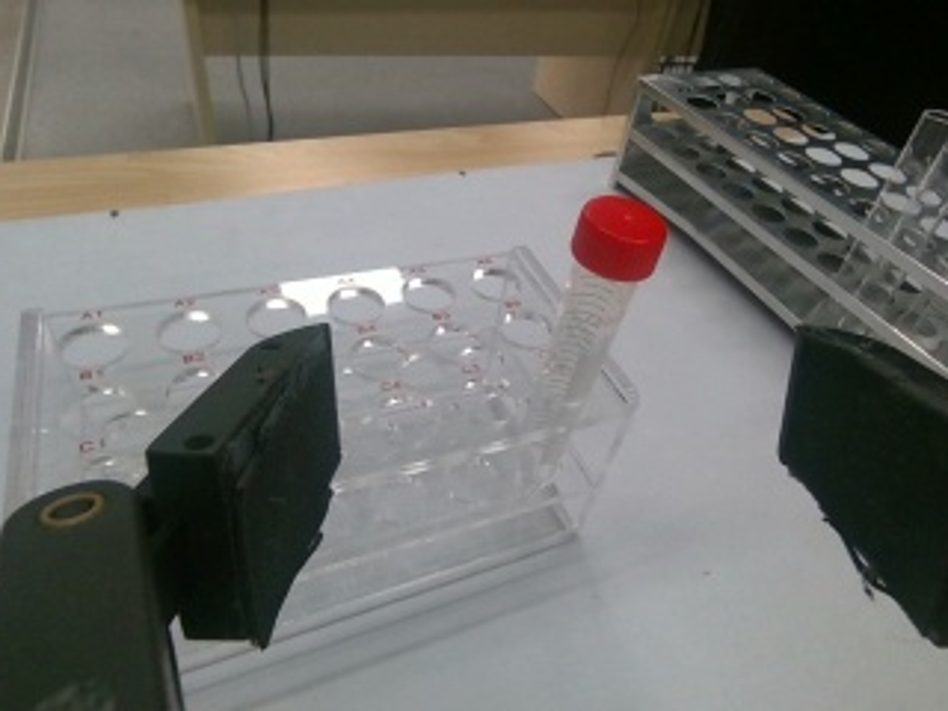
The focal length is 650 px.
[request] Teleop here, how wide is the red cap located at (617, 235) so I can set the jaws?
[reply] 1.9 centimetres
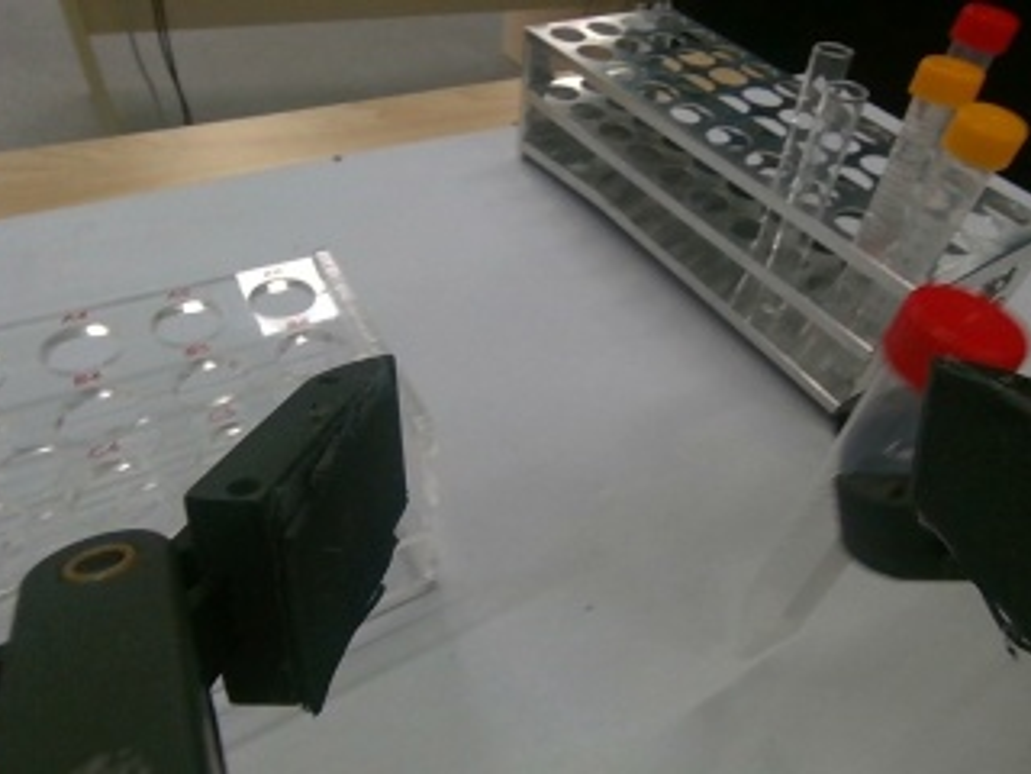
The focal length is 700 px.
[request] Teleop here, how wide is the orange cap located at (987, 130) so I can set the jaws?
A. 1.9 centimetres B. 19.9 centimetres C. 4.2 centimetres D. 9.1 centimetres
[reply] A. 1.9 centimetres
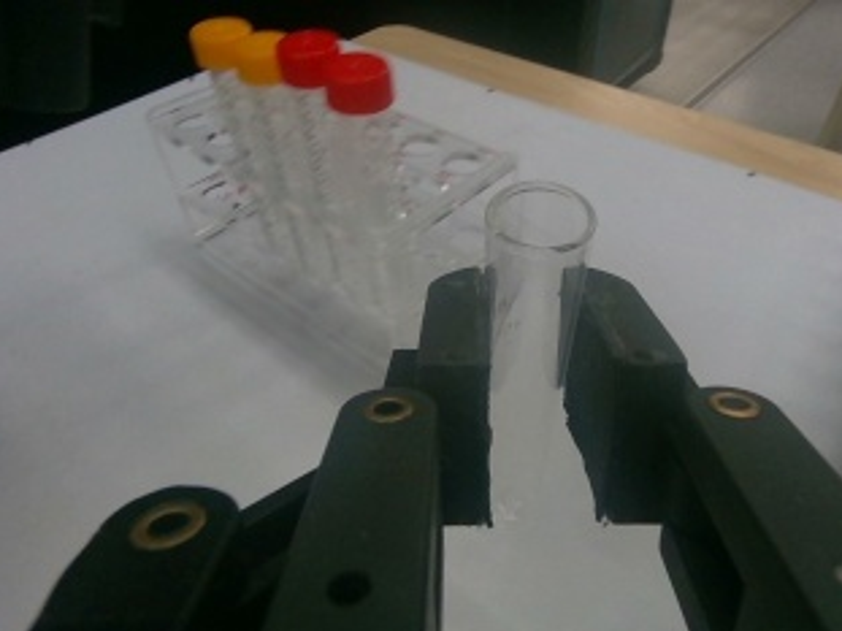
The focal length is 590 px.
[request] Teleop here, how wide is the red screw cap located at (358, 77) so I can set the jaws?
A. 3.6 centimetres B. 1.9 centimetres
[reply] B. 1.9 centimetres
